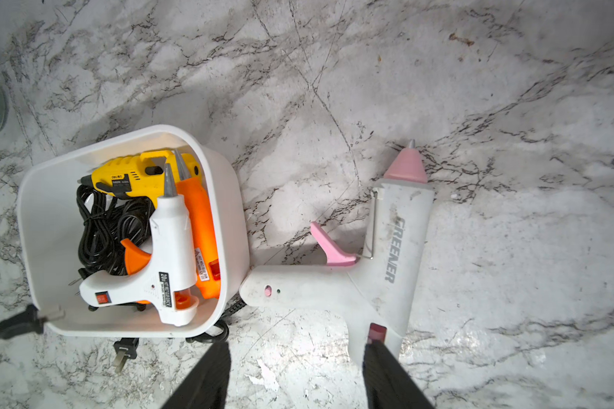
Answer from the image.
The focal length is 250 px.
1. Is the yellow glue gun at (128, 177) or the white glue gun at (361, 286) located closer to the gripper's fingertips? Format: JSON
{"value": "white glue gun"}
2. Compared with the white storage box at (46, 209), is the white glue gun at (361, 286) farther from the camera or closer to it? Format: JSON
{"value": "closer"}
3. Keeping the gripper still, would the white storage box at (46, 209) need to go left to be in line with it? Format: JSON
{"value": false}
4. To bring the white glue gun at (361, 286) over to the white storage box at (46, 209), does the robot need to move it down or up in the image? Format: JSON
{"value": "up"}
